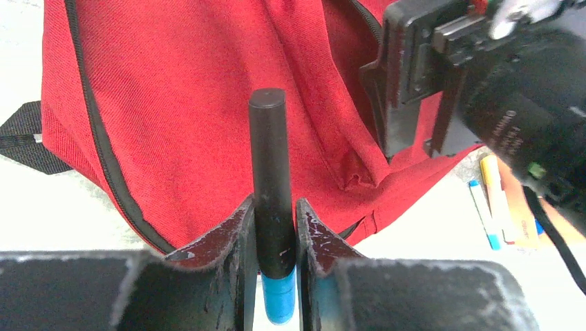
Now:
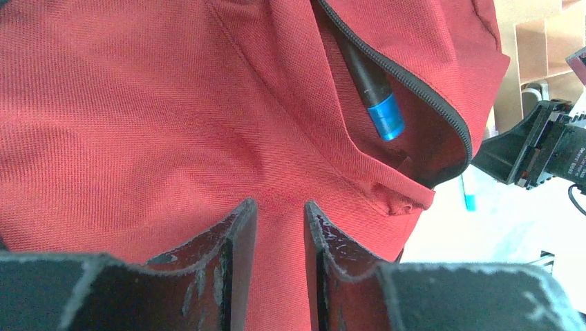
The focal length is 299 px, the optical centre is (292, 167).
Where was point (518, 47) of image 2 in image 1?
hidden
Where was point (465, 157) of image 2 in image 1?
moved
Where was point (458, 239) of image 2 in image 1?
hidden
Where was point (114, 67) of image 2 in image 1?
[197, 52]
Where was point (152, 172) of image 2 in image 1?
[206, 129]
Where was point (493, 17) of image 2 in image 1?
hidden
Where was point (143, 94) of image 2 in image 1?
[212, 74]
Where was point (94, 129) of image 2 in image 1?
[176, 85]
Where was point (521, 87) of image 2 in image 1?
hidden
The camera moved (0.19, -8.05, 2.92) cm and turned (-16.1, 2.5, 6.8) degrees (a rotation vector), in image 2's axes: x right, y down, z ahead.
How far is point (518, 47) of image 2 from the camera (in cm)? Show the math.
Same point in image 1: hidden, so can't triangulate
Depth ≈ 39.1 cm
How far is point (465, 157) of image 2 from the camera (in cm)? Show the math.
Same point in image 1: it moved, so can't triangulate
Depth ≈ 19.5 cm
